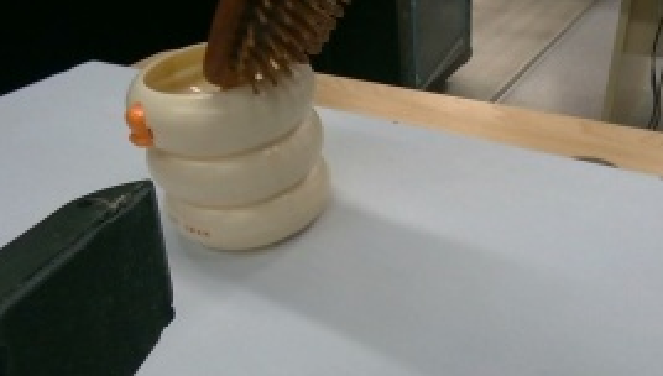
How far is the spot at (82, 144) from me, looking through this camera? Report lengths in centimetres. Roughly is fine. 47 cm
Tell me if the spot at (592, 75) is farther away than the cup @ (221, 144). yes
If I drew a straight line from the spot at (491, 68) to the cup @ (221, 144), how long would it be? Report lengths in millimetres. 2187 mm
